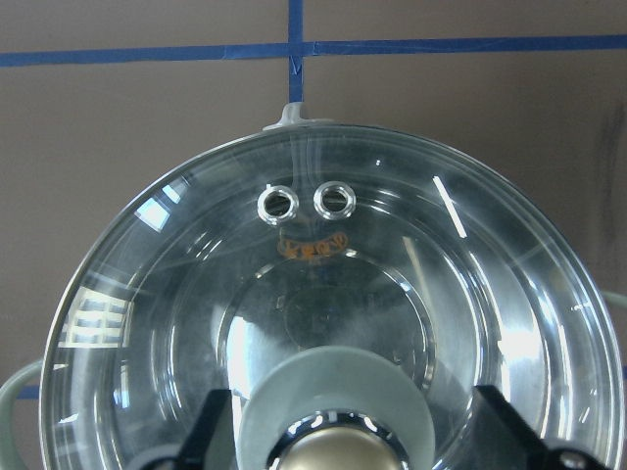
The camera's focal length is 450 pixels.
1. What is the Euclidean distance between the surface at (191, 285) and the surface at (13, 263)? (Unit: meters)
0.162 m
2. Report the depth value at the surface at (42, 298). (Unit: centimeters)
32.1 cm
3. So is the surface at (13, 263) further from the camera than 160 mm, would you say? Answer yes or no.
yes
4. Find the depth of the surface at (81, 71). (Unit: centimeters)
31.9 cm
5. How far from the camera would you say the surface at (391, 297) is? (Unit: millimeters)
284 mm
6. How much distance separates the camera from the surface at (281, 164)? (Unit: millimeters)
200 mm
